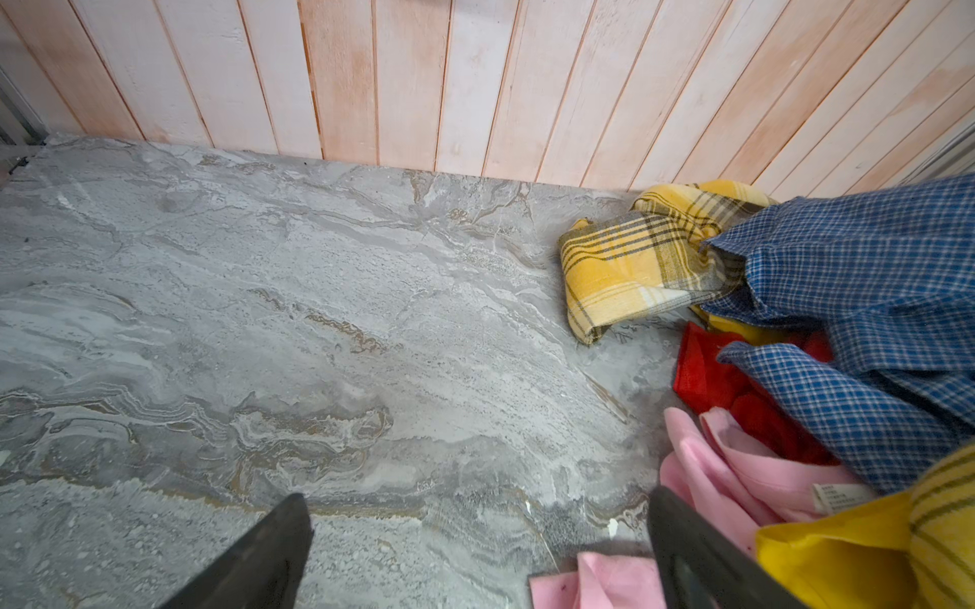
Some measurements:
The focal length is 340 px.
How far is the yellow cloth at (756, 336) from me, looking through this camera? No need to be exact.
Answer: Roughly 0.31 metres
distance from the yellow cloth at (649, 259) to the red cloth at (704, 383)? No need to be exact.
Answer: Roughly 0.11 metres
